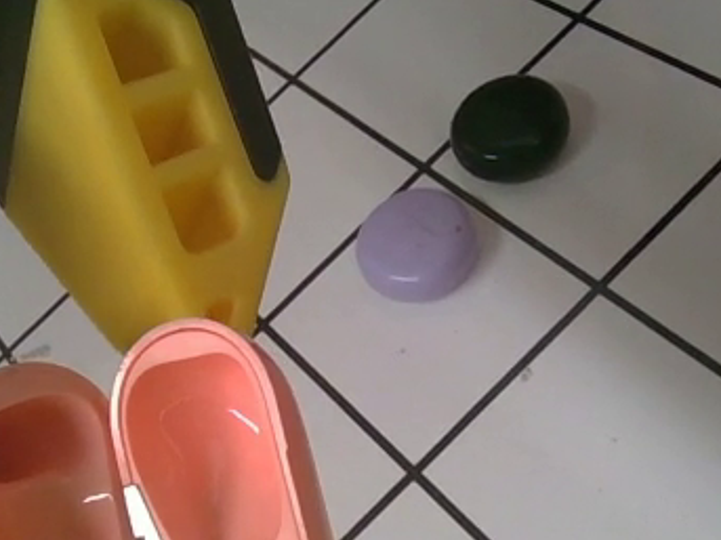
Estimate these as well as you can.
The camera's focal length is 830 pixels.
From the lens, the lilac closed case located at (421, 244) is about thirteen inches away.
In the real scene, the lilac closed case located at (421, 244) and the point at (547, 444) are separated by four inches, point to point.
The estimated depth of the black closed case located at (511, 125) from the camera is fourteen inches.
